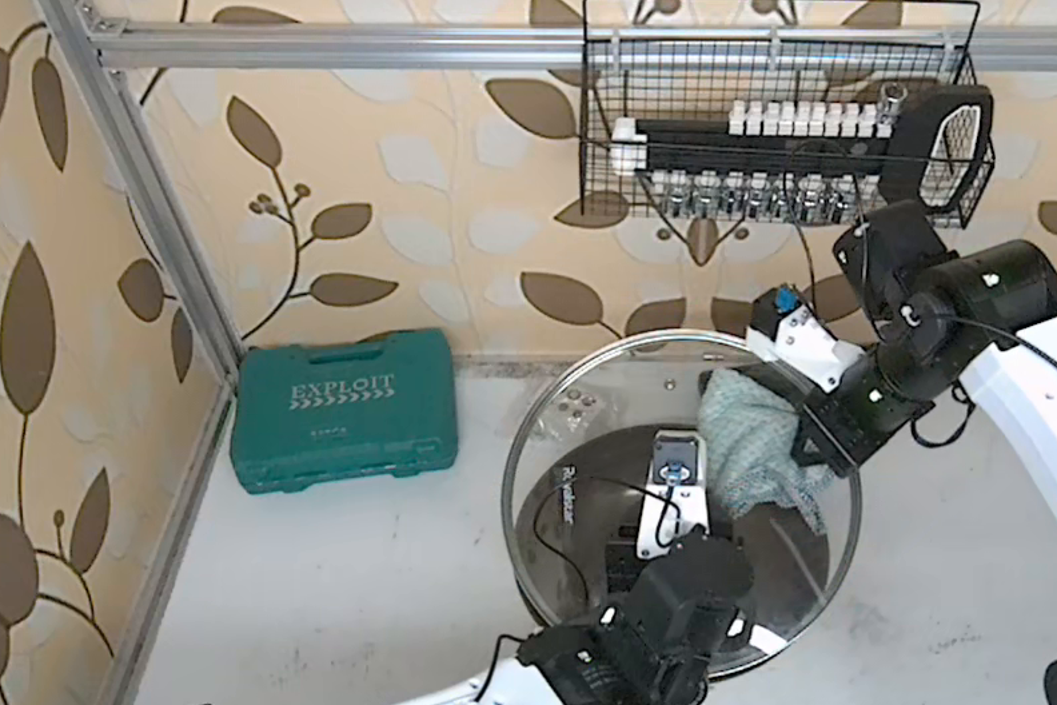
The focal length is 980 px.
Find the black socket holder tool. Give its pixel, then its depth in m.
(917, 150), 0.851 m
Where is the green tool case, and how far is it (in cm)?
(385, 399), 112.5 cm
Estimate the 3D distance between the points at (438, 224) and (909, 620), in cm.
66.6
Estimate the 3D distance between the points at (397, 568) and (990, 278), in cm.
69.5
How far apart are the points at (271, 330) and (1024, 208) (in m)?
0.905
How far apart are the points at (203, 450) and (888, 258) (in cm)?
89.5
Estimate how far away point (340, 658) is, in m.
0.973
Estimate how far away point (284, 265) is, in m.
1.158
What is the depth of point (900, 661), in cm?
95.9
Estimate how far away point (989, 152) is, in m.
0.850
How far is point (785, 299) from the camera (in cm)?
74.6
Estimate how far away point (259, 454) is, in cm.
107.4
